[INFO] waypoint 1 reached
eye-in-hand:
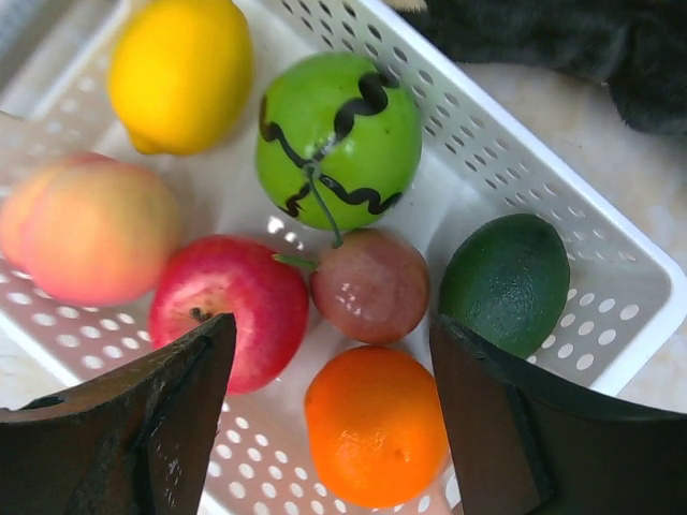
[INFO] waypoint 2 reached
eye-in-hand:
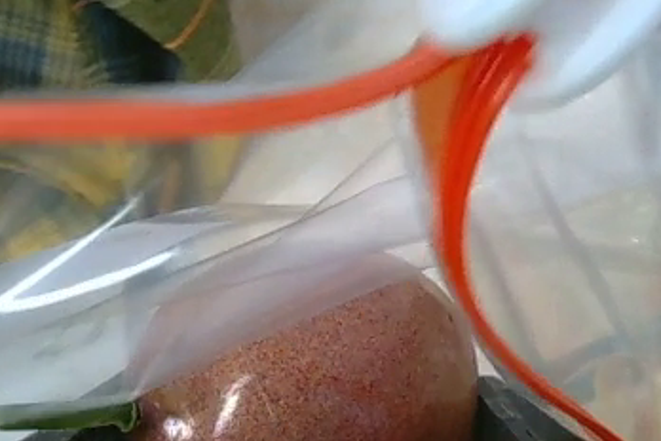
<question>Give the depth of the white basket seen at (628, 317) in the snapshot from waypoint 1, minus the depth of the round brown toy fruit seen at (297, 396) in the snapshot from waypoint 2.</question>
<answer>7.5 cm</answer>
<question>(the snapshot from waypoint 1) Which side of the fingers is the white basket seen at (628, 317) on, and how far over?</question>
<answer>Right 12.9 cm</answer>
